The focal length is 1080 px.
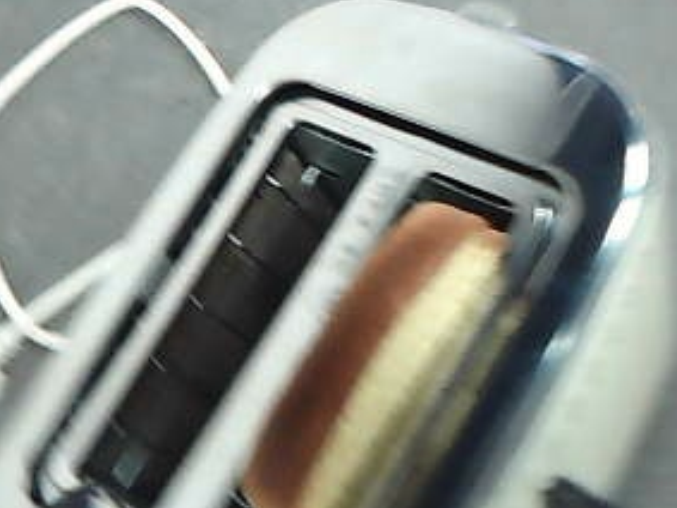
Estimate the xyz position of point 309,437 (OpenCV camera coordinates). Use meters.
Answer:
(-0.008, 0.048, 0.285)

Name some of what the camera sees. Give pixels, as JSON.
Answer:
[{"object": "toaster", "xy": [319, 288]}]

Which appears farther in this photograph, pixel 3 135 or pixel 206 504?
pixel 3 135

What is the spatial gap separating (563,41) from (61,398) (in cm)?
32.9

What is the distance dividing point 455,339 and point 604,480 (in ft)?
0.509

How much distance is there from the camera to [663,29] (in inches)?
21.42

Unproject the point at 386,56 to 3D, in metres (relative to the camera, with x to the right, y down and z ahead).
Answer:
(0.016, -0.066, 0.367)

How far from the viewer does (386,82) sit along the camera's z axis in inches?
14.26

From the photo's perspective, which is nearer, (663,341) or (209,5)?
(663,341)

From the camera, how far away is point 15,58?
0.680 metres

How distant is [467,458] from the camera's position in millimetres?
307

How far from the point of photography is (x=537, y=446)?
32.2cm

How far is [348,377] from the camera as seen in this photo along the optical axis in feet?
0.932

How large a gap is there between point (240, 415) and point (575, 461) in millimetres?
119

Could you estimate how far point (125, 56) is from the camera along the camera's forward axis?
2.134ft

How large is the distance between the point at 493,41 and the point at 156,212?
0.416 ft

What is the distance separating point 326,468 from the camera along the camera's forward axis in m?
0.290

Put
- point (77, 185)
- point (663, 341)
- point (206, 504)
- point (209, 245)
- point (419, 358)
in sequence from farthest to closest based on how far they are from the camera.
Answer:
point (77, 185) → point (663, 341) → point (209, 245) → point (206, 504) → point (419, 358)
